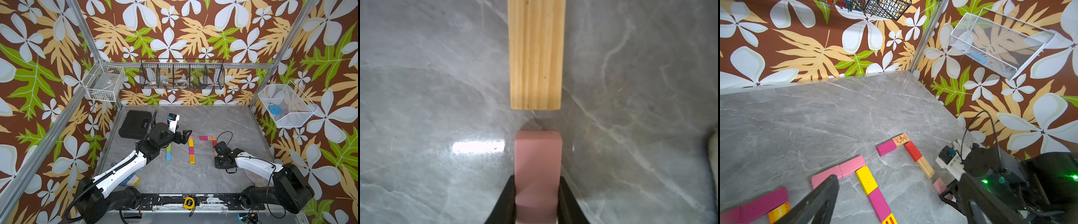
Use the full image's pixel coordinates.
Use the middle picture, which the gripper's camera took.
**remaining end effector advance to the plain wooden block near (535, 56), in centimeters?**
Approx. 1 centimeter.

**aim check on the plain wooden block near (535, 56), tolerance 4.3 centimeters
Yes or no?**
no

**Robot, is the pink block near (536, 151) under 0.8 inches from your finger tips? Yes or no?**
no

